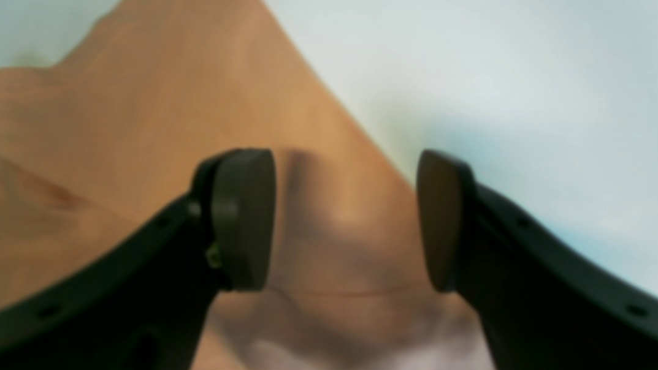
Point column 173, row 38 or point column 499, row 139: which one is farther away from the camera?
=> point column 173, row 38
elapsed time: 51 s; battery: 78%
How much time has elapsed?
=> The elapsed time is 51 seconds.
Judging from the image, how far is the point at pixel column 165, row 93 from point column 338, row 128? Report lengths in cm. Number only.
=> 9.9
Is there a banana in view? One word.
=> No
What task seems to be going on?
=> Possibly handling a brown, cloth-like item.
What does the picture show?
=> A blurry close-up of two black gripper fingers over a brown, cloth-like item with folds or creases, against a pale bluish-white surface.
